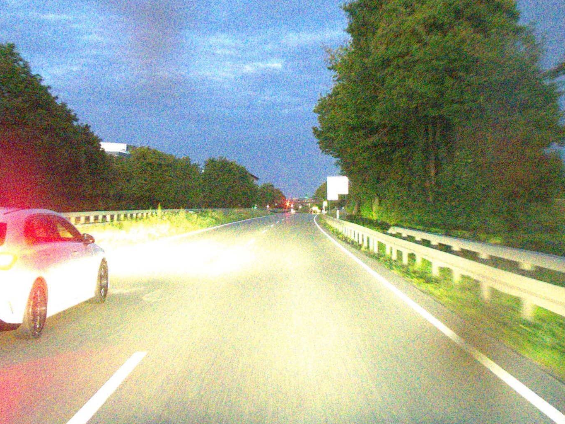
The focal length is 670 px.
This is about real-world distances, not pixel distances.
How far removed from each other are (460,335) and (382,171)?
3197 centimetres

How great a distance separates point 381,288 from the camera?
1239cm

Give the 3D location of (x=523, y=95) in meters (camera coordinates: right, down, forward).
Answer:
(6.25, -2.87, 17.16)

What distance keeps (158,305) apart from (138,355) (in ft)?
11.1

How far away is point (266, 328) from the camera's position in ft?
27.6

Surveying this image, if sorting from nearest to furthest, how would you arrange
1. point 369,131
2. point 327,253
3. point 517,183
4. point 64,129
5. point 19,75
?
point 517,183, point 327,253, point 369,131, point 19,75, point 64,129

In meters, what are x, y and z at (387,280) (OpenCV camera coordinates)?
(2.13, 1.34, 13.60)

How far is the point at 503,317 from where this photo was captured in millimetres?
9727

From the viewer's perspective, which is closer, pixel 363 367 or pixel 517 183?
pixel 363 367

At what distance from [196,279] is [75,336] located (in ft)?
20.0

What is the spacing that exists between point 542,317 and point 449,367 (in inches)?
138

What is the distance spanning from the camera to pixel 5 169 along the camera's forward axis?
177 feet

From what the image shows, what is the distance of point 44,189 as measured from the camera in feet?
192

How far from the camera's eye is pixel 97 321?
28.8 ft

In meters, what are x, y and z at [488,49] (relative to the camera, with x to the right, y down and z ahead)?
(6.29, -4.74, 20.24)

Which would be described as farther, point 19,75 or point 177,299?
point 19,75

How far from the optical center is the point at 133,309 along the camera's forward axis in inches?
380

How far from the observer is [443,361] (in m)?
6.61

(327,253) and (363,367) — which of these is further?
(327,253)

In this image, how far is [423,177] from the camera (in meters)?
25.5

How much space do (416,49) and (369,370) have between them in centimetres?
1445

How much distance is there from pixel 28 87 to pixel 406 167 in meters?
30.4

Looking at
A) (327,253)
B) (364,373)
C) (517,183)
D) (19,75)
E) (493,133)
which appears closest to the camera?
(364,373)
